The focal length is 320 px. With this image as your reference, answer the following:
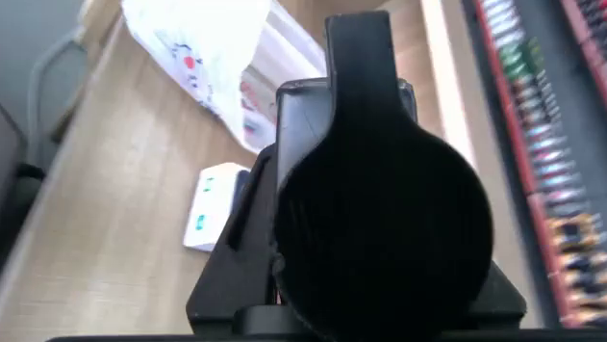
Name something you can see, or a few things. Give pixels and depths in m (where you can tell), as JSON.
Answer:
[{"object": "box", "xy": [313, 143]}, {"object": "scanner", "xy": [212, 206], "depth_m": 0.344}, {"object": "bag", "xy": [212, 41], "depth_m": 0.339}]

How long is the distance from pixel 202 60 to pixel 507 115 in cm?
50.2

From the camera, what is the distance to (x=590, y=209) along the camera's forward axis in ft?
1.44

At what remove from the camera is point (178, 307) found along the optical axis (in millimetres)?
330

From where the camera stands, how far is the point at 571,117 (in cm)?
48.0

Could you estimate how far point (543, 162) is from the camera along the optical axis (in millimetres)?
486

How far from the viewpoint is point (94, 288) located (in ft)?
0.91

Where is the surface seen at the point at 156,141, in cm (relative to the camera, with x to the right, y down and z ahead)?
(-16.5, -3.4, 35.2)

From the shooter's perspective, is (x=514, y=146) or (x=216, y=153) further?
(x=514, y=146)

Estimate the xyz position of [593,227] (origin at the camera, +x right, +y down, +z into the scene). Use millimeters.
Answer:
(403, 79, 434)

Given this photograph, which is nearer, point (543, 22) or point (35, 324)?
point (35, 324)

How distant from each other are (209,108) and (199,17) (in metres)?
0.11

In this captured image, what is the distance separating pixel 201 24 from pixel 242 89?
151 mm

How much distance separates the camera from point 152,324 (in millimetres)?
307

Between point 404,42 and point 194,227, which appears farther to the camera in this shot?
point 404,42

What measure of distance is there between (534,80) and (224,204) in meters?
0.55

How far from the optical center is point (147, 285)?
0.31 meters

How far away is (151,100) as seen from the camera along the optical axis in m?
0.36
